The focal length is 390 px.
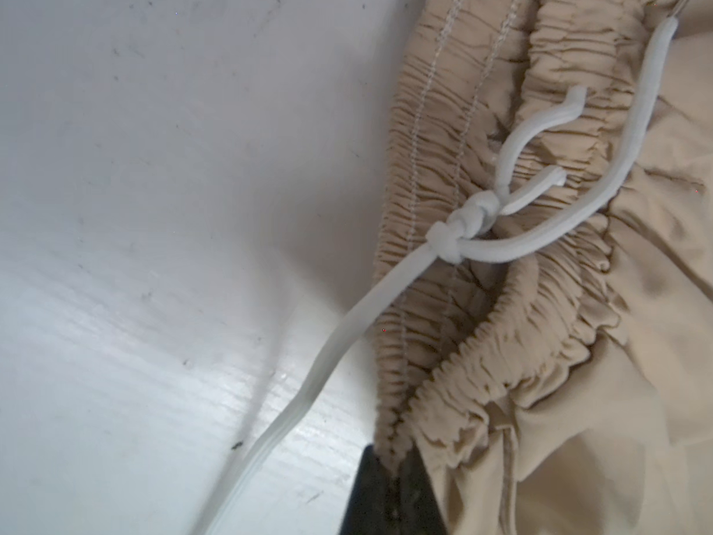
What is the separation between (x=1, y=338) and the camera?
12.1 centimetres

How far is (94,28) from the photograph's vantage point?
0.107 meters

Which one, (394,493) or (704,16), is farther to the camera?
(704,16)

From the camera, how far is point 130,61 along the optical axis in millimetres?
111

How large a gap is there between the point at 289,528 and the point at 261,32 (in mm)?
165

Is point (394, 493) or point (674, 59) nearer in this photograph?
point (394, 493)

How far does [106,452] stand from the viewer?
0.136 m

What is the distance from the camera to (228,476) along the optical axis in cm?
14.9

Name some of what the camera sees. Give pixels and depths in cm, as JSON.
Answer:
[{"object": "knotted white drawstring", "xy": [459, 241], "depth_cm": 11.6}]

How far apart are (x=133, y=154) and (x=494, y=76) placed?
11.3 centimetres

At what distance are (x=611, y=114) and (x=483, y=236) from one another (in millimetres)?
57

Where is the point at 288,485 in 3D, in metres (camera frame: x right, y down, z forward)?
(-0.025, 0.075, 0.156)

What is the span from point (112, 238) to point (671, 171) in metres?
0.200

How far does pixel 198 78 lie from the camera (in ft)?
0.379

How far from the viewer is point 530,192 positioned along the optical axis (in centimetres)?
11.8

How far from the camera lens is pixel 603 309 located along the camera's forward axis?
142 mm

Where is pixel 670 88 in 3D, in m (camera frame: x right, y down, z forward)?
(0.118, -0.063, 0.134)

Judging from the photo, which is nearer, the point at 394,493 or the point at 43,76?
the point at 394,493
